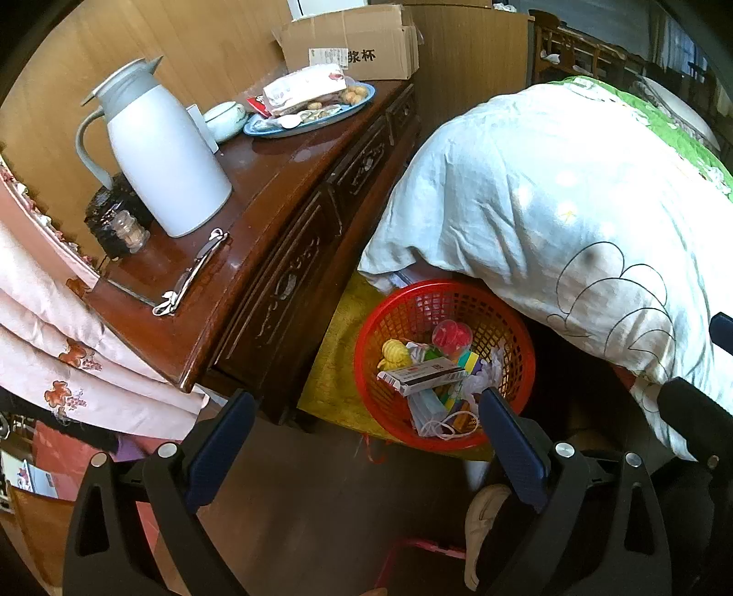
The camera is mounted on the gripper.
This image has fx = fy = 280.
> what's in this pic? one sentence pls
A bedroom corner with a carved dark-wood desk, a bed with a pale blue quilt, and a red basket of odds and ends between them.
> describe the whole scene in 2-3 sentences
A dark wooden desk with carved drawers holds various household items, including a cardboard box and a blue-rimmed plate of food and packets. To the right is a bed with a light blue quilt, and between them a red basket holds mixed small items. Black gripper fingers show along the bottom, and a pink curtain hangs on the left.
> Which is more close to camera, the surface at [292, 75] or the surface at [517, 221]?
The surface at [517, 221].
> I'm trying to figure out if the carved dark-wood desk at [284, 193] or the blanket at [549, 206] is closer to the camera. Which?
The blanket.
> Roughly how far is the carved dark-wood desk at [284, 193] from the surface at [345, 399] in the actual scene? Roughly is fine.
35 centimetres.
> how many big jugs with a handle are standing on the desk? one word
One
